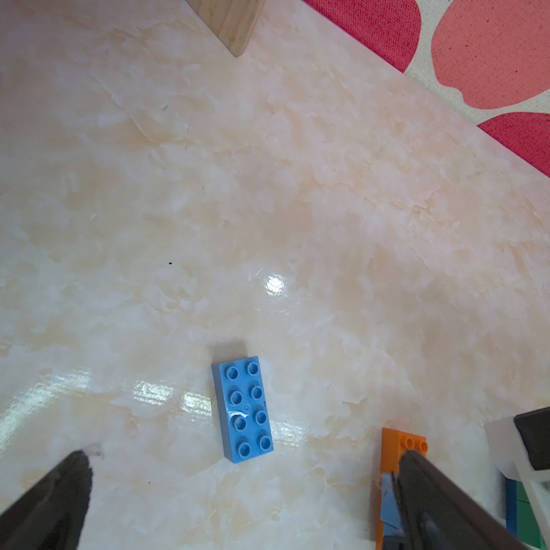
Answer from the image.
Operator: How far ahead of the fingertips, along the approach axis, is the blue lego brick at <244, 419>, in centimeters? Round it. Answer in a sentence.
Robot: To be level with the blue lego brick at <244, 419>, the gripper must still advance 10 centimeters.
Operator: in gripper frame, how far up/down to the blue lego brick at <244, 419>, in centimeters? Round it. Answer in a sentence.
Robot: The TCP, moving up or down in the gripper's frame to center on the blue lego brick at <244, 419>, needs to go 9 centimeters down.
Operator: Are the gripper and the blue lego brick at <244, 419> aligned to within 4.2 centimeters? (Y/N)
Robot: N
